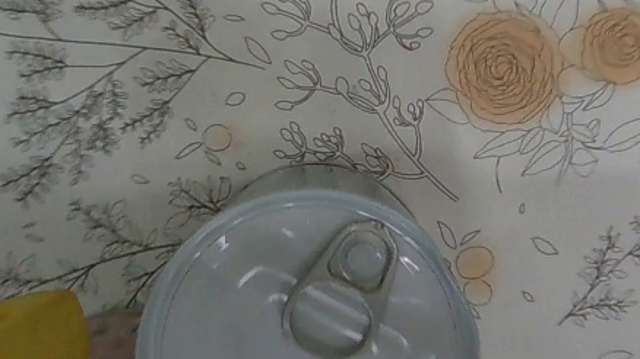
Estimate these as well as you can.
Tell me the sideways distance I'd have to cover to line up with the pull-tab @ (335, 308). Give it in meters.
-> left 0.007 meters
How far does the hand have to reach forward to get level with the pull-tab @ (335, 308)?
A. 0.039 meters
B. 0.025 meters
-> B
